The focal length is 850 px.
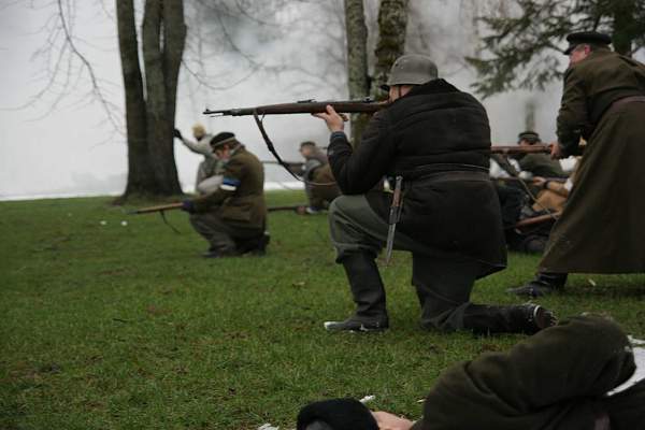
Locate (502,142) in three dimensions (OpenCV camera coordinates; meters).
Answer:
(7.39, -2.98, 34.75)

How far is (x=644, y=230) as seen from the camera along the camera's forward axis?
19.2 ft

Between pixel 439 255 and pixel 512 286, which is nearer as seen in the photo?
pixel 439 255

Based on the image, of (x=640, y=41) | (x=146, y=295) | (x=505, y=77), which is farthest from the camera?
(x=505, y=77)

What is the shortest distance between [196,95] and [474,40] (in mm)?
10414

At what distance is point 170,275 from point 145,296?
59.0 inches

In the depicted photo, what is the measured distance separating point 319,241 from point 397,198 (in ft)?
22.1

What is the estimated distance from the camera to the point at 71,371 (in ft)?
15.2

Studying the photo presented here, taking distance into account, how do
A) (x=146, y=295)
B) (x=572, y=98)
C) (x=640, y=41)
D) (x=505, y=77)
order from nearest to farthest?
(x=572, y=98)
(x=146, y=295)
(x=640, y=41)
(x=505, y=77)

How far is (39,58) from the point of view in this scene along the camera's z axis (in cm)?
1532

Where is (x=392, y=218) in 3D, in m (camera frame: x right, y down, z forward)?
(0.41, 0.02, 4.91)

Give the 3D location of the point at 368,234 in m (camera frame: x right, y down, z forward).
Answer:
(0.28, 0.12, 5.15)

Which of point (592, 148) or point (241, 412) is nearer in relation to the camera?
point (241, 412)

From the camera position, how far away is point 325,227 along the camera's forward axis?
13539 mm

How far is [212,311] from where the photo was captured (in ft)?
20.4

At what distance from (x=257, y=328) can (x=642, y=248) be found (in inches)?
106

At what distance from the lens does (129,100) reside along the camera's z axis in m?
19.0

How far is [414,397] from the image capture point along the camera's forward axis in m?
3.78

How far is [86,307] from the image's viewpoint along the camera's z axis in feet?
22.0

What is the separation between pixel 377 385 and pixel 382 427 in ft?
4.69

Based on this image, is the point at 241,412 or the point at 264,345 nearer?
the point at 241,412

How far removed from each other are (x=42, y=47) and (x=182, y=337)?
9806 mm

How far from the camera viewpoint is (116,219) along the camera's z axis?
1523 centimetres
